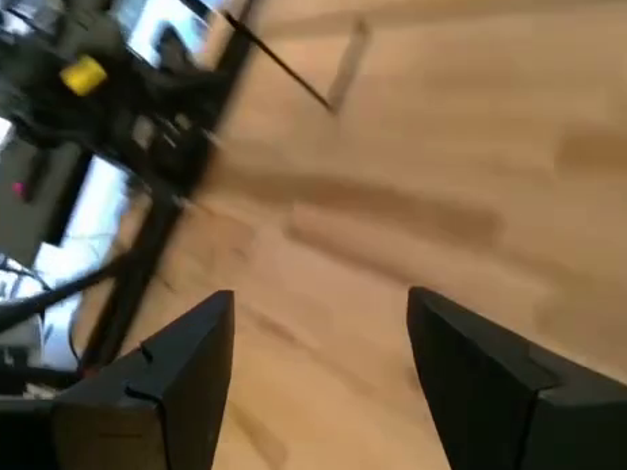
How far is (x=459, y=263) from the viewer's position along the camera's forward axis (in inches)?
14.89

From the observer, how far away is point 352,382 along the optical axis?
0.404 m

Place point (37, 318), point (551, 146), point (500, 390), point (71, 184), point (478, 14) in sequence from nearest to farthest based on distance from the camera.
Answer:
point (500, 390) < point (551, 146) < point (478, 14) < point (37, 318) < point (71, 184)

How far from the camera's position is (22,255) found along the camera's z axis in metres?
0.912

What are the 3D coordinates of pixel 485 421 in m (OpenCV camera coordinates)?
(0.028, 0.031, 0.075)

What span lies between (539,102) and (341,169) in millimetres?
199

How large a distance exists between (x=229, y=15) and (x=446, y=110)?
1.637ft

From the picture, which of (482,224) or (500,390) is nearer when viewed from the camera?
(500,390)

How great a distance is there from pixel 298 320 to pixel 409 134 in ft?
0.731

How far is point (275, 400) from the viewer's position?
452 millimetres

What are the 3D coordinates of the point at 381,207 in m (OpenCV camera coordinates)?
(0.067, -0.027, 0.445)

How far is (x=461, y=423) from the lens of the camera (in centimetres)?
8.2

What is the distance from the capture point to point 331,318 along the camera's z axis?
0.440 metres

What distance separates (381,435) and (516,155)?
26.0 centimetres

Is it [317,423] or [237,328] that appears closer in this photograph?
[317,423]

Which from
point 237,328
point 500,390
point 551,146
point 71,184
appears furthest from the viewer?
point 71,184

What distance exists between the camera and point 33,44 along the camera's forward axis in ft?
1.376

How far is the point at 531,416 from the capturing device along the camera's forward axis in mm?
63

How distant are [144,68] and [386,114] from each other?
10.59 inches

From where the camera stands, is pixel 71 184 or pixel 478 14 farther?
pixel 71 184

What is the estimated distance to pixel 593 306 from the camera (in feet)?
1.018

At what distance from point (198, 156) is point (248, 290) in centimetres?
26.2

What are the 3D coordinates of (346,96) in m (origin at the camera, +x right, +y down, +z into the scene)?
(0.038, -0.165, 0.527)
